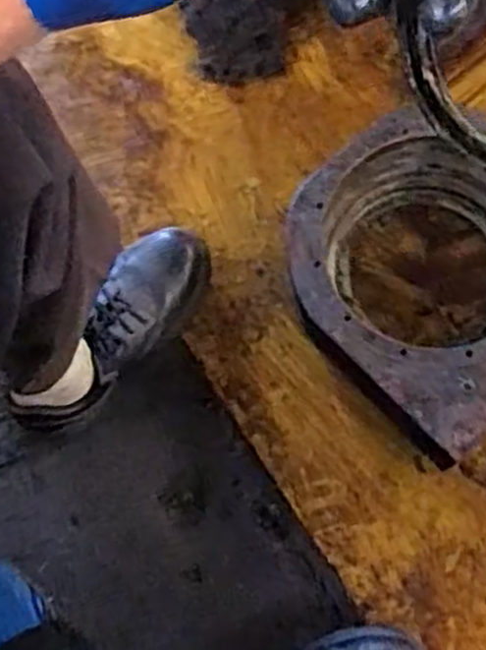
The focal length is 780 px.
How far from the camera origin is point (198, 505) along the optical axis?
33.36 inches

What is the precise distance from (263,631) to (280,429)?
0.687ft

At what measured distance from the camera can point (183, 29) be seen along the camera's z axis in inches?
38.58

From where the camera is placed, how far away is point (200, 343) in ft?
2.924

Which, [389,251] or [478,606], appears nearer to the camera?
[478,606]

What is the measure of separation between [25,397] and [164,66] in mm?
458

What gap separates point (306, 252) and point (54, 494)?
1.219 ft

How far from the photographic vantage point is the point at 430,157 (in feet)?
2.775

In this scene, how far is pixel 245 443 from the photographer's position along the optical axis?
2.812 feet

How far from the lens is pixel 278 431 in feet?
2.800

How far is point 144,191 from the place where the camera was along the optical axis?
93.2cm

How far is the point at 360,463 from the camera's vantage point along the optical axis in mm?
837

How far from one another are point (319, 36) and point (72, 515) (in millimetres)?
639

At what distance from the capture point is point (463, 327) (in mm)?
877

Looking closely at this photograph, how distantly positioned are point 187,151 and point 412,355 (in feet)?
1.259

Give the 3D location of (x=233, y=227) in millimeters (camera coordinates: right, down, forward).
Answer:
(-9, -114, 921)

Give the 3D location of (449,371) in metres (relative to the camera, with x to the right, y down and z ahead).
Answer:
(0.200, 0.044, 0.741)

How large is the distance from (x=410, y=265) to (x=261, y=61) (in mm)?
304

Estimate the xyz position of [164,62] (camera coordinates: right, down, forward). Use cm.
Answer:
(-9.4, -32.4, 98.1)
